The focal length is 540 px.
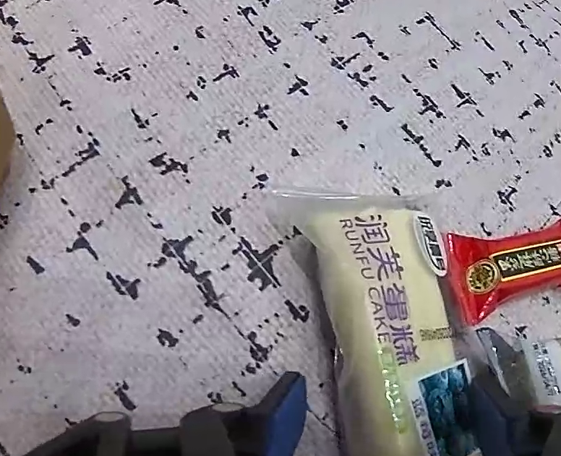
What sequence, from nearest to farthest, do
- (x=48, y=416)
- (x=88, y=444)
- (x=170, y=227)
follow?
(x=88, y=444) < (x=48, y=416) < (x=170, y=227)

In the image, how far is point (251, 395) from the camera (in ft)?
0.512

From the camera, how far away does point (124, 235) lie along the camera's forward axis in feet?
0.540

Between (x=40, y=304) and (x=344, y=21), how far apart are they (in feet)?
0.532

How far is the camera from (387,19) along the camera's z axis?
225mm

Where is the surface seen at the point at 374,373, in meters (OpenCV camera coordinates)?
(0.025, 0.039, 0.140)

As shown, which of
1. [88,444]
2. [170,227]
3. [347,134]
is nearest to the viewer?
[88,444]

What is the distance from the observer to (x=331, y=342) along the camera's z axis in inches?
6.70

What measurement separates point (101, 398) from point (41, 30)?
13.3cm

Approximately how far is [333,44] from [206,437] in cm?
16.9

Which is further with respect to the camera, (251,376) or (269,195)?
(269,195)

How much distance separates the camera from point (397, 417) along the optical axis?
13.5 centimetres

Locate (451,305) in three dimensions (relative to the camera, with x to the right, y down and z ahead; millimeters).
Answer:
(54, 25, 164)

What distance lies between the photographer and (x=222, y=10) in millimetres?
205

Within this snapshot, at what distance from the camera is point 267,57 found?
0.202 m

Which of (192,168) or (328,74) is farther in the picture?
(328,74)

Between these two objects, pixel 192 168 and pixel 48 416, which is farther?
pixel 192 168

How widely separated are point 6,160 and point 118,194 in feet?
0.134

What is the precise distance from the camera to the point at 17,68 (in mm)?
174

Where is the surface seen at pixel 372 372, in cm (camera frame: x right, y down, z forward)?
(2.4, 3.9, 14.1)

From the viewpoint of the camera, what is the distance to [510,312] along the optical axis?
0.191 m

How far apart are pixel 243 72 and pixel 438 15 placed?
0.105 meters

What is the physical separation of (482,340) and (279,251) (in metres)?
0.075
